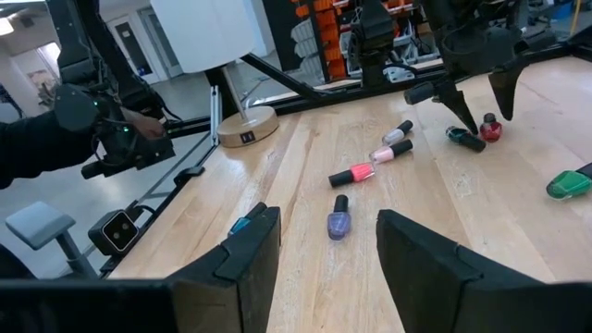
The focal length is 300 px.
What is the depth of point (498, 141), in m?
0.394
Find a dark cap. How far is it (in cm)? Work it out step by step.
Position in the image: (342, 178)
Edge pixels: (331, 182), (352, 175)
Size in pixels = √((352 − 331)² + (182 − 175)²) = 22 px
True size ≈ 3.1 cm
Depth = focal length × true size ÷ size in pixels = 300 × 3.1 ÷ 22 = 42.3 cm
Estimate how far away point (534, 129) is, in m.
0.394
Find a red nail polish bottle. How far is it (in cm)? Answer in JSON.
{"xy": [490, 129], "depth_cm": 39.5}
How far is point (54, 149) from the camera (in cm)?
47.1
